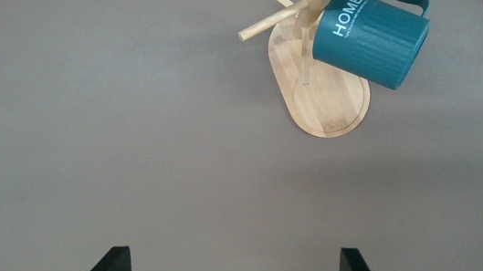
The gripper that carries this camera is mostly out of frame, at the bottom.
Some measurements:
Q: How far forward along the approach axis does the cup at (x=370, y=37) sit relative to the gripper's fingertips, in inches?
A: 8 in
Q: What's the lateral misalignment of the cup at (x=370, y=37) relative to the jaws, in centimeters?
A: right by 12 cm
